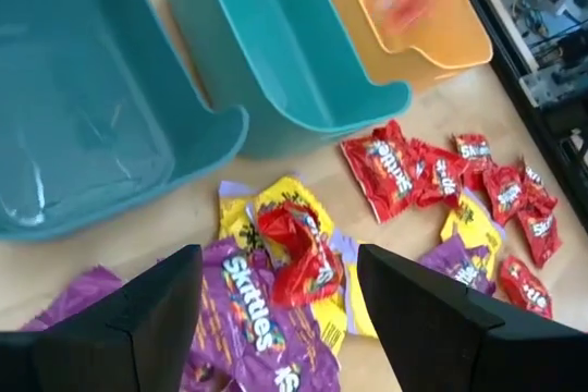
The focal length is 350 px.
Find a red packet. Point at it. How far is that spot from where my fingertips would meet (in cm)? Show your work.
Where the fingertips would meet: pixel (279, 261), depth ≈ 11.0 cm
Red packet: pixel (380, 157), depth ≈ 32.2 cm
Forward = object depth − fingertip depth = 32.2 − 11.0 = 21.2 cm
Right of the fingertips ≈ 11.2 cm
Down from the fingertips ≈ -5.8 cm
Straight-line distance = √(forward² + right² + down²) = √(21.2² + 11.2² + (-5.8)²) = 24.7 cm
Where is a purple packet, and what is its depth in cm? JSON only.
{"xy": [448, 259], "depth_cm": 33.8}
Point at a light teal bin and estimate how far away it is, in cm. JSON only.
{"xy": [277, 60], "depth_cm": 31.8}
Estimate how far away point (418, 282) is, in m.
0.078
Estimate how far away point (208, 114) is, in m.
0.209
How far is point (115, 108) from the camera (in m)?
0.234
